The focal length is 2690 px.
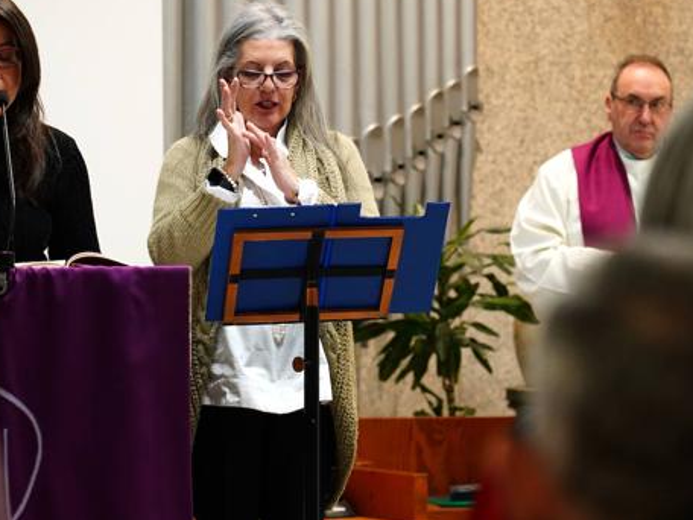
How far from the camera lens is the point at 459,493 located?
8.04 metres

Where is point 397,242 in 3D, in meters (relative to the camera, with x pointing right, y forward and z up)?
(0.10, 5.38, 0.03)

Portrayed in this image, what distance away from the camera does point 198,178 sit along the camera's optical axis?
19.2 feet

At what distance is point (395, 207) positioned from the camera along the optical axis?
9082 mm

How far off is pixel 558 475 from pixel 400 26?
315 inches

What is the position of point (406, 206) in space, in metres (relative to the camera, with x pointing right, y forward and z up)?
(0.20, 9.15, 0.18)

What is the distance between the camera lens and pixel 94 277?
4.59 meters

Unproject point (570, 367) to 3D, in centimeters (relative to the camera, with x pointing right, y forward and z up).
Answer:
(11, 126, -5)

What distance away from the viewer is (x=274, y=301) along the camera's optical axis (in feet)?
17.6

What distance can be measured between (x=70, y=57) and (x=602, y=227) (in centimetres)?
152

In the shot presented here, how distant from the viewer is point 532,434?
53.4 inches

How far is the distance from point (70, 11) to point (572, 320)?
6114 mm

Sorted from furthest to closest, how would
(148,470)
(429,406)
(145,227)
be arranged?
(429,406) > (145,227) > (148,470)

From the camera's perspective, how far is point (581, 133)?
974cm

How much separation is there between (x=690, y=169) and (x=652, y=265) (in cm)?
42

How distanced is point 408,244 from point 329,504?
743 mm

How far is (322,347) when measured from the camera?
5.86 metres

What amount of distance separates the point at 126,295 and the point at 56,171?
0.89m

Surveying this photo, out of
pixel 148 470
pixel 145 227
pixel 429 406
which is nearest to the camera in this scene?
pixel 148 470

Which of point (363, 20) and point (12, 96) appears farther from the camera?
point (363, 20)

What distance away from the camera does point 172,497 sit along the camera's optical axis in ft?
15.1

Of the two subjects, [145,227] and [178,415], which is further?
[145,227]
